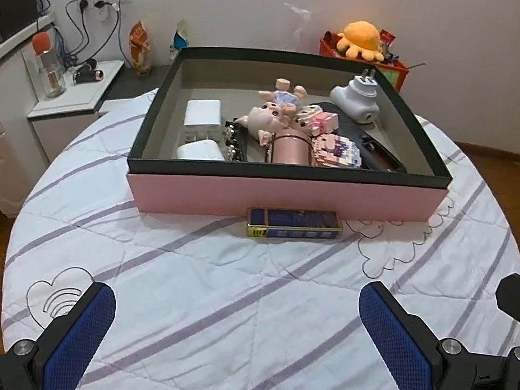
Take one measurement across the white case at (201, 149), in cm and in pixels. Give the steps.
Physical size ≈ 4.1 cm
Endpoints: (177, 149), (220, 150)
Size in pixels = √((220 - 177)² + (150 - 149)²) = 43 px
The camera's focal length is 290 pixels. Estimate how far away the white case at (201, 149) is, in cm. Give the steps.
Depth = focal length · physical size / size in pixels = 290 · 4.1 / 43 = 27.7 cm
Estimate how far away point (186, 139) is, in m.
0.307
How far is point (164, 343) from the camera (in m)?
0.177
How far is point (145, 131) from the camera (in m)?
0.252
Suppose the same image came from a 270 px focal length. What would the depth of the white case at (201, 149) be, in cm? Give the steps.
Depth = focal length · physical size / size in pixels = 270 · 4.1 / 43 = 25.7 cm
